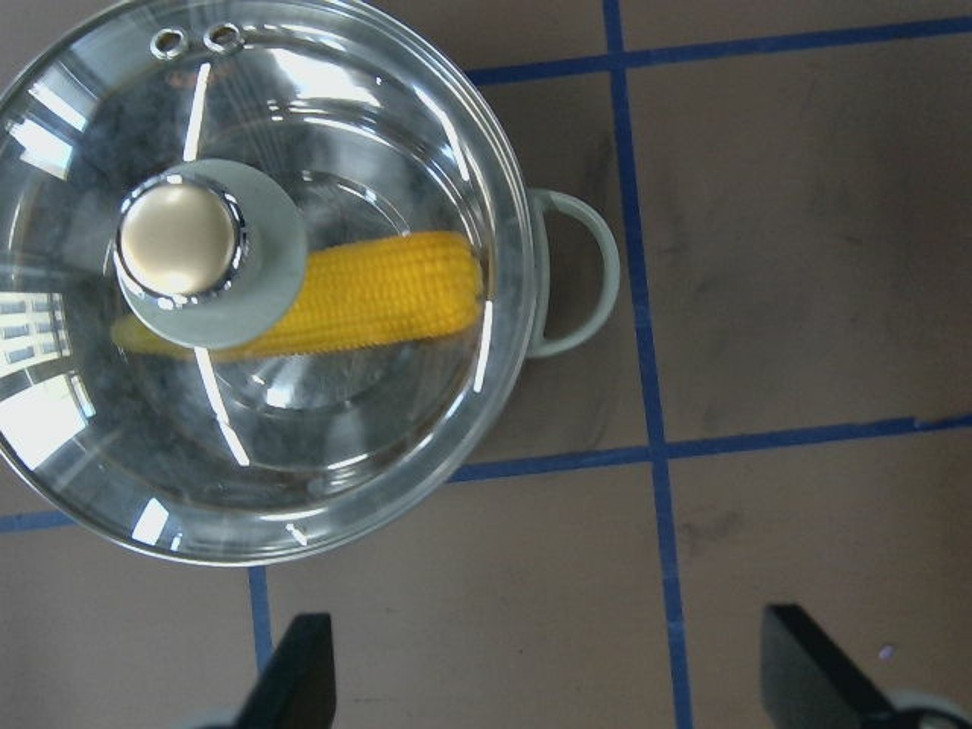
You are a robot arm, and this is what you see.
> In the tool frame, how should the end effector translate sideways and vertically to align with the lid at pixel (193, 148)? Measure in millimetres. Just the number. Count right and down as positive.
[-161, -149]
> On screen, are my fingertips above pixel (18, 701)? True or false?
True.
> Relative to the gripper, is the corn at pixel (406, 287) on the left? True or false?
True.
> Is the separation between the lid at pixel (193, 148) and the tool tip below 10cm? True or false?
False.
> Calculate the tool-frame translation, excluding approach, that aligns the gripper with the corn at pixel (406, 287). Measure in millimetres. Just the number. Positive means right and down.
[-52, -79]
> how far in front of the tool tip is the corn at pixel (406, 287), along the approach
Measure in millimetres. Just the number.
176
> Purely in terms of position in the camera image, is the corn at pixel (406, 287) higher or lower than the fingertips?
Higher.
